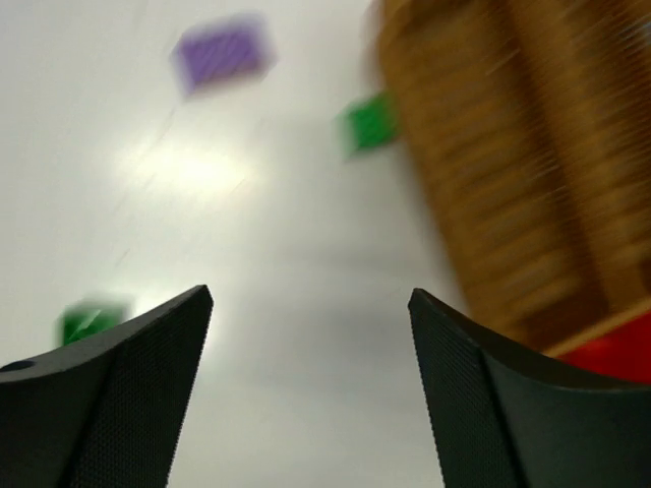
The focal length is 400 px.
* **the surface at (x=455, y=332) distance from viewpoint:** 9.8 cm
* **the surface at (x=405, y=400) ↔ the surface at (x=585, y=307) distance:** 15.2 cm
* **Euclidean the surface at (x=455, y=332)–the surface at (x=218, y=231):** 22.7 cm
